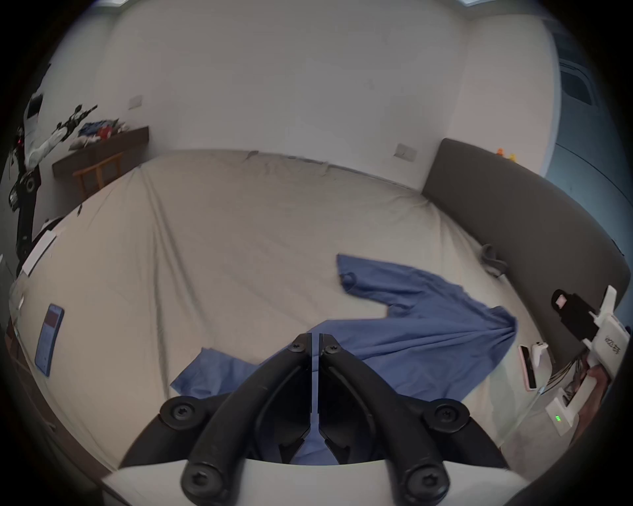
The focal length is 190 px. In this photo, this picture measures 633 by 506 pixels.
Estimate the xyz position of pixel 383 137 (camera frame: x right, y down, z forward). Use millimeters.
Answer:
(470, -816, 1095)

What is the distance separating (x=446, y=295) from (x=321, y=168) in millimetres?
975

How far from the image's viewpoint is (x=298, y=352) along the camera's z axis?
0.083 m

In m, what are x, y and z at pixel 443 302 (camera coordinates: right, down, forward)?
(0.298, 0.115, 0.366)

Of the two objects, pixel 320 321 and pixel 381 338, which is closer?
pixel 381 338

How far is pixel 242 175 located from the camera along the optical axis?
2.410 ft

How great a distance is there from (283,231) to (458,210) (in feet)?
3.550

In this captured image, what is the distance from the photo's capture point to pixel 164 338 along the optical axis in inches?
7.80

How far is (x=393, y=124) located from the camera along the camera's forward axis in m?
1.032

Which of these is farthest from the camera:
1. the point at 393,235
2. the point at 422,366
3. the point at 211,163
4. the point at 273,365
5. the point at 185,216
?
the point at 211,163

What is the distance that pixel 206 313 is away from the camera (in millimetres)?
253

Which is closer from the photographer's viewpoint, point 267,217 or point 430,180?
point 267,217

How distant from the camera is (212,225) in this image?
1.392 feet

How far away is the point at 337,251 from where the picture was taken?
449 mm

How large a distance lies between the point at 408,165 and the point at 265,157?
1.035 meters

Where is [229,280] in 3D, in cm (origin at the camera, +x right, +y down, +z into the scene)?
(-15.8, 4.8, 31.4)

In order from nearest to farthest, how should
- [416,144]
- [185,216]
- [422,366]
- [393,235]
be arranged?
[422,366], [185,216], [393,235], [416,144]

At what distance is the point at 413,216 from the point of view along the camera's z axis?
782 mm

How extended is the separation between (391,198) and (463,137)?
0.805 m

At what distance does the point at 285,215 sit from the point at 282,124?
902 millimetres

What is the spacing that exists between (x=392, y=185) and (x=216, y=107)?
1344 mm

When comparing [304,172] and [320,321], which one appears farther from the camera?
[304,172]

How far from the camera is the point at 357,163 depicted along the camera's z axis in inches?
48.18
